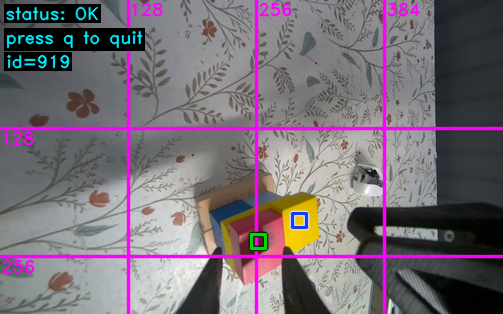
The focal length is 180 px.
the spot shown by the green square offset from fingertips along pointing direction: 0.8 centimetres.
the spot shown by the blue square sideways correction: 3.2 centimetres to the right.
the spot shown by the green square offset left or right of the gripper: 0.5 centimetres to the right.
